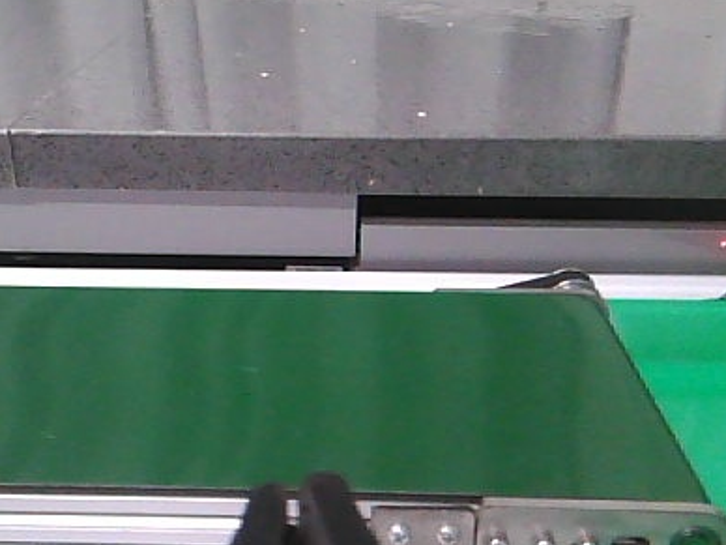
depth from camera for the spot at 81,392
approximately 35.2 cm
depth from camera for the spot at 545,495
approximately 30.5 cm
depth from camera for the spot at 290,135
approximately 58.1 cm
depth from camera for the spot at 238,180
approximately 59.0 cm
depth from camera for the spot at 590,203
approximately 62.4 cm
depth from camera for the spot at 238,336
approximately 39.6 cm
